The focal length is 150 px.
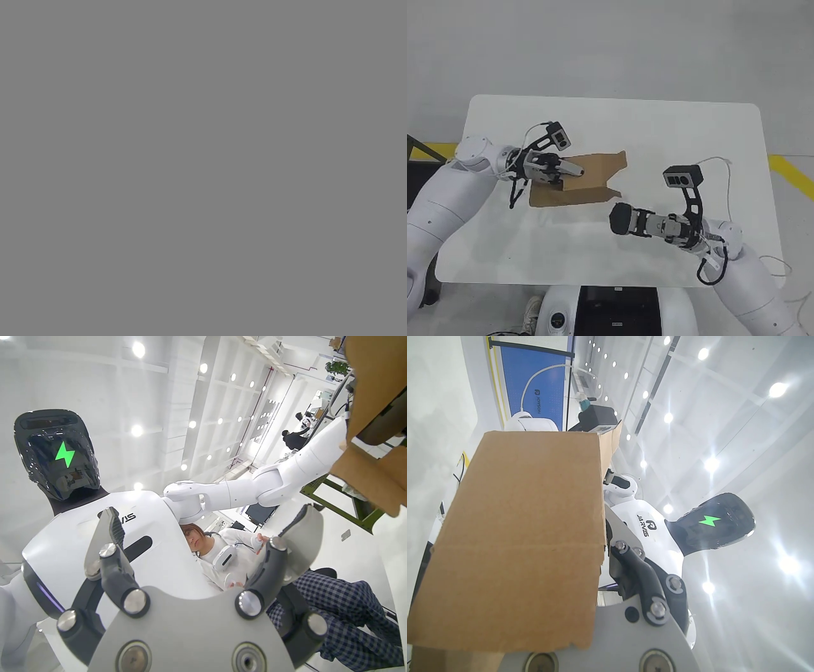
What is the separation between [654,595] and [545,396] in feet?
10.82

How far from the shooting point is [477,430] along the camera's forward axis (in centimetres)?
170.2

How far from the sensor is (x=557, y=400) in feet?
8.63

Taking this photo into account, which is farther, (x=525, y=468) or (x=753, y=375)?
(x=753, y=375)

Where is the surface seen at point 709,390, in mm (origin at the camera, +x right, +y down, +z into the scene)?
(2624, -2833, 3454)

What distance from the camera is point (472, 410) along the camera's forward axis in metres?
0.47

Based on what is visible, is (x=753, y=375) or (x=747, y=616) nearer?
(x=753, y=375)

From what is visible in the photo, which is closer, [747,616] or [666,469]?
[747,616]

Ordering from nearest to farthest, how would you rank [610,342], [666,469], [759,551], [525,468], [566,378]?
[525,468] → [566,378] → [759,551] → [666,469] → [610,342]

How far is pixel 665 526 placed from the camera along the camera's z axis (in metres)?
0.48

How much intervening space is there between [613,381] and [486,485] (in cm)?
765.2

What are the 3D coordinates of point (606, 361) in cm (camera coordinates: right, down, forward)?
(20.1, -584.3, 581.3)

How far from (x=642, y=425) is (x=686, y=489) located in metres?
2.66

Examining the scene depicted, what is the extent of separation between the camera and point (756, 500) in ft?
10.84

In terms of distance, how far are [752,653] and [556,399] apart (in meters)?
6.62

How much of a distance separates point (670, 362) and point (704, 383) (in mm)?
1263

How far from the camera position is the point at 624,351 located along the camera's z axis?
499.3 cm

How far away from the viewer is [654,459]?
5.03 metres

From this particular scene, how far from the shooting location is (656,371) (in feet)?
14.19

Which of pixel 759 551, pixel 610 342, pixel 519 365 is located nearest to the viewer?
pixel 519 365

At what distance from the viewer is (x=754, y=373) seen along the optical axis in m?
2.60

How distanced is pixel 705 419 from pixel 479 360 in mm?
4661

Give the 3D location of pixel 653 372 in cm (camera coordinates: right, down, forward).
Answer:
(158.1, -408.4, 439.5)
